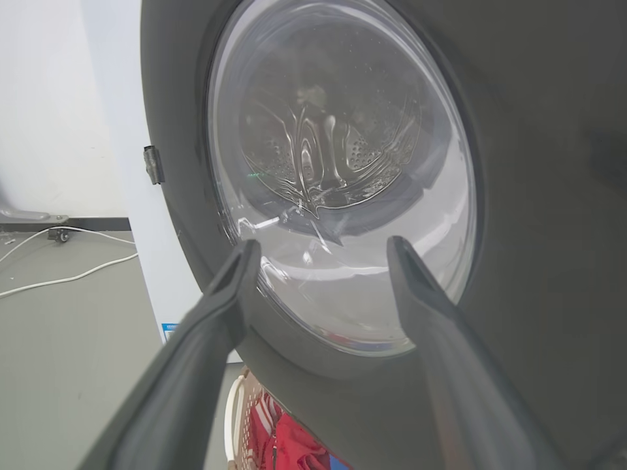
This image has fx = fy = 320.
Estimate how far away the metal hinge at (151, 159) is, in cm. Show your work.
True size ≈ 4.7 cm
Edges: (149, 145), (157, 183)
Apparent size = √((157 − 149)² + (183 − 145)²) = 39 px
Distance from the camera = focal length × true size / apparent size = 320 × 4.7 / 39 = 38.6 cm
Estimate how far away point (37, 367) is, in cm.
63.6
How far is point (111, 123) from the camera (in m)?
0.394
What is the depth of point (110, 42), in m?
0.354
